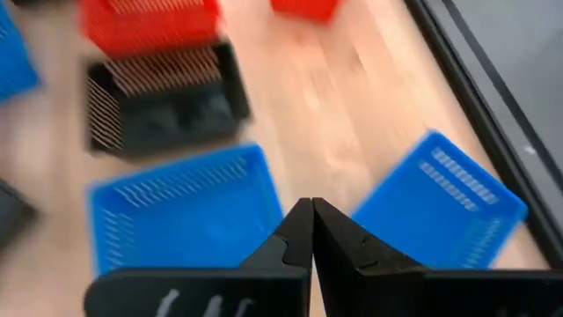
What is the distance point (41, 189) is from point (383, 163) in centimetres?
36.0

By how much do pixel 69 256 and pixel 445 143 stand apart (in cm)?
37.5

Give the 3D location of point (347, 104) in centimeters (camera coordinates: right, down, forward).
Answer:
(7.7, -7.0, 35.7)

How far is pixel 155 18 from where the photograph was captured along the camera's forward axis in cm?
37.4

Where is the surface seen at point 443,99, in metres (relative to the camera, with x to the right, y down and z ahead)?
(0.208, -0.080, 0.373)

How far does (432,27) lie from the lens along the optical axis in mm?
400

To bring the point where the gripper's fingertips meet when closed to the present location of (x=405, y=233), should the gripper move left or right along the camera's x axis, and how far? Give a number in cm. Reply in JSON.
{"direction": "right", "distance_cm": 11.6}

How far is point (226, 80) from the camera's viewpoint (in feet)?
1.142

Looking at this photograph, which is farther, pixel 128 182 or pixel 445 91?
pixel 445 91

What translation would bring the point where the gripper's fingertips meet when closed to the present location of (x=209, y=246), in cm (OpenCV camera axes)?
(-8.3, 6.4, 16.6)

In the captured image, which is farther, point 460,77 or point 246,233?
point 460,77

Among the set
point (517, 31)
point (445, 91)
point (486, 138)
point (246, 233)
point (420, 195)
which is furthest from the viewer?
point (517, 31)

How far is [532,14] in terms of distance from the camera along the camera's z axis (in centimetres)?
161.0

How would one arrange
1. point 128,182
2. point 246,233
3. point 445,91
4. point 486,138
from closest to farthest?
1. point 128,182
2. point 246,233
3. point 486,138
4. point 445,91

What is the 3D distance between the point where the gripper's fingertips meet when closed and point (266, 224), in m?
0.185

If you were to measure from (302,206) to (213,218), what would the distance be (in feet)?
0.683

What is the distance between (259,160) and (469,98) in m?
0.288

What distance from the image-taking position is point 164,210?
0.929ft

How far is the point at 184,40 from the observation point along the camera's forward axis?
30.9cm

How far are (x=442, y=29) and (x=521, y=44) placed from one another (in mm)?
1574

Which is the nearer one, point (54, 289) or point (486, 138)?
point (54, 289)

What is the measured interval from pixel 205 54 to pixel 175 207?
0.170 metres

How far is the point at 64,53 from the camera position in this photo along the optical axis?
0.346 m

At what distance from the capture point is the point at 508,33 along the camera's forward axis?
4.999ft

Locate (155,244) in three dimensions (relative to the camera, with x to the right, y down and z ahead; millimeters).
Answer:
(-123, 79, 271)

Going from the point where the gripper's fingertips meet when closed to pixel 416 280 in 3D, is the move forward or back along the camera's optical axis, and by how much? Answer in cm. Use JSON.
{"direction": "back", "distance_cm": 7.1}

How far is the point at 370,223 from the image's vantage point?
0.300 meters
